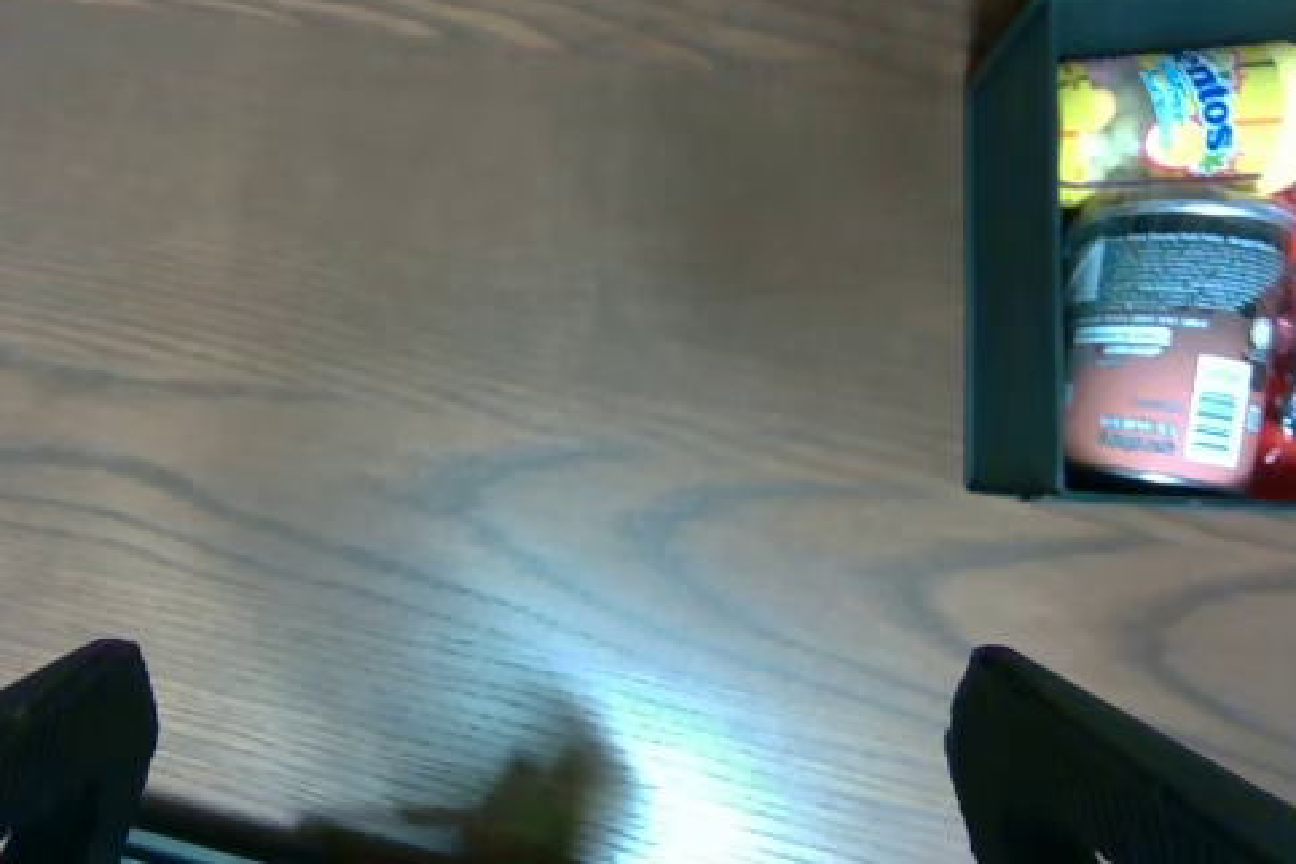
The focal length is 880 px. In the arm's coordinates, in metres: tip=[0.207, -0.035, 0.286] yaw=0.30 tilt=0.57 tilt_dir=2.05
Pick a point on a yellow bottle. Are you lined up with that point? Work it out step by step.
Yellow bottle: pixel (1195, 114)
Going straight down, the gripper lands at: (615, 529)
Offset right in the image ≈ 0.213 m
Offset up in the image ≈ 0.158 m
Image right, in the arm's axes = (cos(yaw), sin(yaw)) = (cos(0.30), sin(0.30)) = (0.955, 0.296)
Image up, in the arm's axes = (-sin(yaw), cos(yaw)) = (-0.296, 0.955)
Move = offset right · image right + offset up · image up = 0.213 · (0.955, 0.296) + 0.158 · (-0.296, 0.955) = (0.157, 0.214) m
Target = tip + move = (0.207, -0.035) + (0.157, 0.214) = (0.364, 0.179) m
Distance to move = √(0.157² + 0.214²) = 0.265 m
Lined up (within 0.02 m)? 0.265 ≥ 0.02, so no
